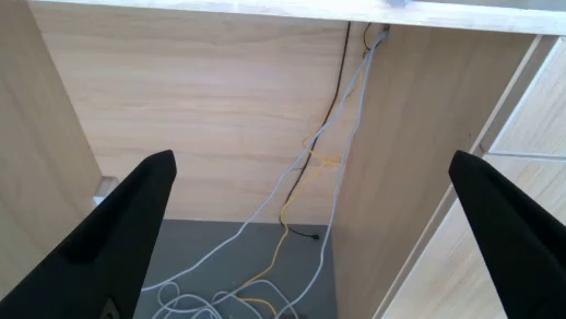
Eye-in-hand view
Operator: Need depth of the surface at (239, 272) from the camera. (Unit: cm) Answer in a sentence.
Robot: In camera coordinates, the surface at (239, 272) has a depth of 112.0 cm.
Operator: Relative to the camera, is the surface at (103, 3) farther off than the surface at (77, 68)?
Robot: nope
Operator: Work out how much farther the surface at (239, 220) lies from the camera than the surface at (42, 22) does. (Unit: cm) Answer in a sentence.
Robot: Subtracting the depth of the surface at (42, 22) from that of the surface at (239, 220) gives 43.4 cm.
